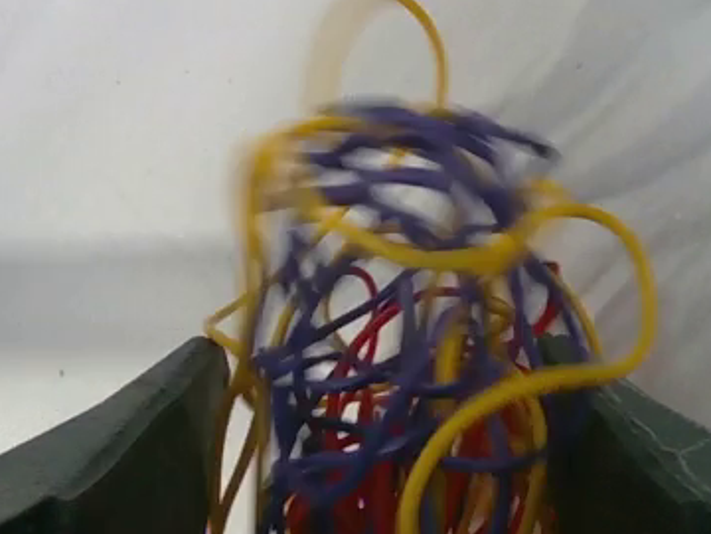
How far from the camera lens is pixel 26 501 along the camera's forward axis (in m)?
0.08

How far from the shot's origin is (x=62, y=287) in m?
0.26

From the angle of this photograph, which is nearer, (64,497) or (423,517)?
(64,497)

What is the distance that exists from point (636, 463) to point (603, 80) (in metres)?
0.12

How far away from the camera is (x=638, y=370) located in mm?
170

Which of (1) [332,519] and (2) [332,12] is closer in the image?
(1) [332,519]

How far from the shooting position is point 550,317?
0.17 m

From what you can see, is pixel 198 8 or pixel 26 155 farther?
pixel 26 155

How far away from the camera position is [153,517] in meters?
0.11

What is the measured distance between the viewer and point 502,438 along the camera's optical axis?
4.88 inches

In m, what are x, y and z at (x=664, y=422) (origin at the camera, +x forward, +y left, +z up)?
(0.101, -0.037, -0.019)

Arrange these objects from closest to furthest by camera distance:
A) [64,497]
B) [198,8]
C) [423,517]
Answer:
[64,497]
[423,517]
[198,8]

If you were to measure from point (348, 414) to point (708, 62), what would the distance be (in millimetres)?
108

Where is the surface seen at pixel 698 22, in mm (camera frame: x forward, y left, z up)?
(178, -73, 52)

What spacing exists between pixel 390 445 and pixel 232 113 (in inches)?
5.48

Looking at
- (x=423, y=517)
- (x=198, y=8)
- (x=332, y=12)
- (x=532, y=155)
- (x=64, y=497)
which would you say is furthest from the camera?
(x=198, y=8)

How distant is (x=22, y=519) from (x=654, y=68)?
0.16m

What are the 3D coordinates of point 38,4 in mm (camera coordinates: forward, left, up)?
(291, 107, 89)

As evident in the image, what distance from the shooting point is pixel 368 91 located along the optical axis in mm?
217

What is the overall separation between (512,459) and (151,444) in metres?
0.05

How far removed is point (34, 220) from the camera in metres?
0.27

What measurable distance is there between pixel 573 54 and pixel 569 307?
0.06m

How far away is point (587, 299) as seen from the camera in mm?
178
